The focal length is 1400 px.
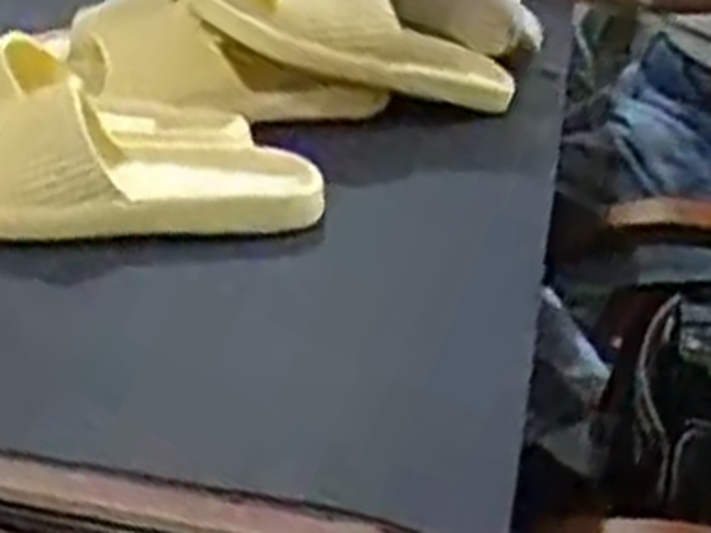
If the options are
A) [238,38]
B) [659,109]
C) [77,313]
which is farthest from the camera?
[659,109]

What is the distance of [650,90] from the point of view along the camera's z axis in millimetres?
1518

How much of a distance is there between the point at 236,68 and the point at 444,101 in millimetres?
151

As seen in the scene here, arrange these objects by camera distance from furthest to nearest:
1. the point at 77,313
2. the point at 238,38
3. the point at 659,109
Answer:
1. the point at 659,109
2. the point at 238,38
3. the point at 77,313

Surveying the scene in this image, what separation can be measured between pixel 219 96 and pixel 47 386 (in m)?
0.296

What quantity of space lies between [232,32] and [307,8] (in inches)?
2.09

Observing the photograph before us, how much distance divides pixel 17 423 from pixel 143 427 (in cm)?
6.8

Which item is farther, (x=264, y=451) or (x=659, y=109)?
(x=659, y=109)

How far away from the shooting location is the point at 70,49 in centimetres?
102.2

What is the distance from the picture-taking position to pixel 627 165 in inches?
58.47

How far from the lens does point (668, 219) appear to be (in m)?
1.339

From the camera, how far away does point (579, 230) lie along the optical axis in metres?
1.291

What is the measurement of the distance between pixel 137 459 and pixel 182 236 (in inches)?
4.97

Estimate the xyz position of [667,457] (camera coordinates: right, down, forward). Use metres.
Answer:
(0.250, 0.153, 1.156)

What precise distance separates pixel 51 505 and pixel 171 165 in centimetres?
30.3

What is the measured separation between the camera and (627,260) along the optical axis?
1.288m

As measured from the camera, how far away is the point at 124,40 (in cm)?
97.3

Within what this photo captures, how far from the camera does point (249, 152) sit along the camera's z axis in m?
0.820

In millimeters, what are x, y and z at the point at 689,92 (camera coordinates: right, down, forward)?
(356, -187, 1522)

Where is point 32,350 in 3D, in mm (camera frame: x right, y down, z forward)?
(-174, 45, 749)

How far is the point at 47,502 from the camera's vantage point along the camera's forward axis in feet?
1.793

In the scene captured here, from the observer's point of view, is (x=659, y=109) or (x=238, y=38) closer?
(x=238, y=38)
